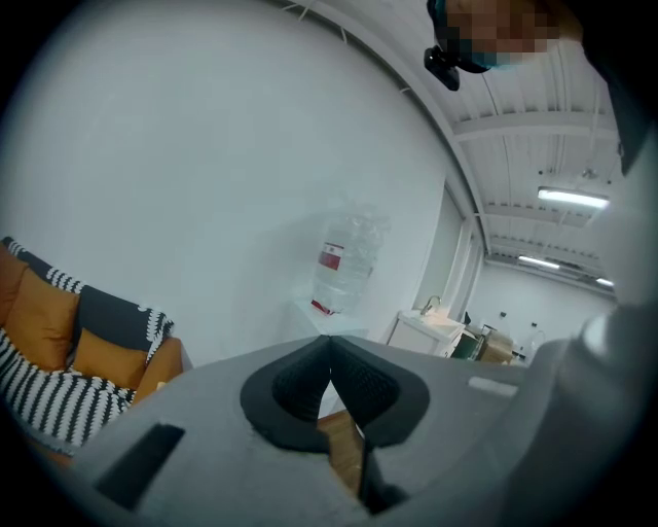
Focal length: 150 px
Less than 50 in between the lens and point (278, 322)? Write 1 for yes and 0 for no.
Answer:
1
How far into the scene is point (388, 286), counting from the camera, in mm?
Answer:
roughly 1163 mm
